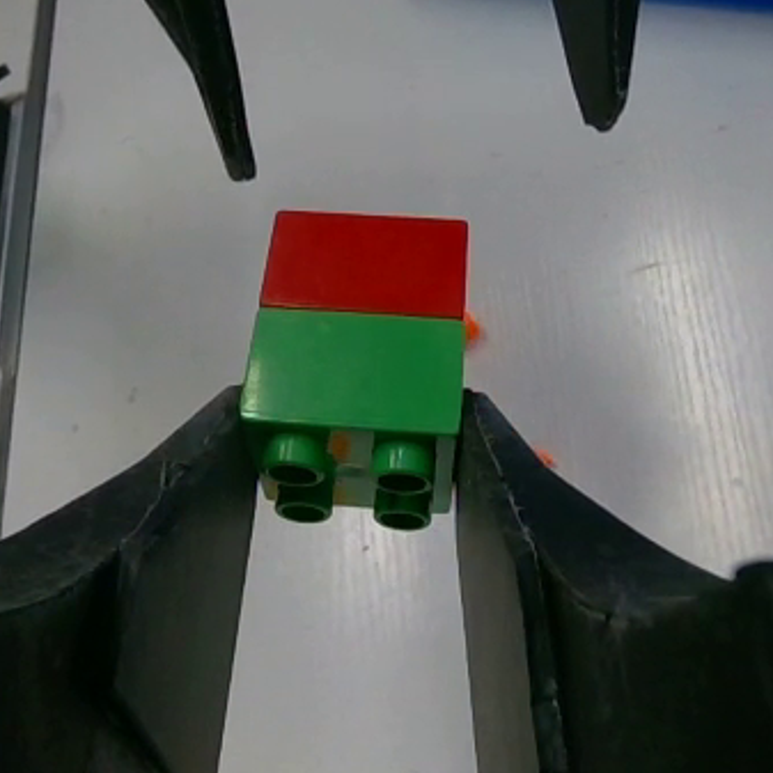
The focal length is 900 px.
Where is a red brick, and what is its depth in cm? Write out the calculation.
Pixel: (365, 264)
Opposite edges: (269, 257), (465, 270)
Apparent size = sqrt((465 - 269)**2 + (270 - 257)**2) = 196 px
Actual size ~ 3.1 cm
Depth = focal length * actual size / apparent size = 900 * 3.1 / 196 = 14.2 cm
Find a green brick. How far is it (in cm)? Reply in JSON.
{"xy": [352, 368], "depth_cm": 13.0}
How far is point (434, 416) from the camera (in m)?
0.126
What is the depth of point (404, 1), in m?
0.578
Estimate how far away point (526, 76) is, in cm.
52.8
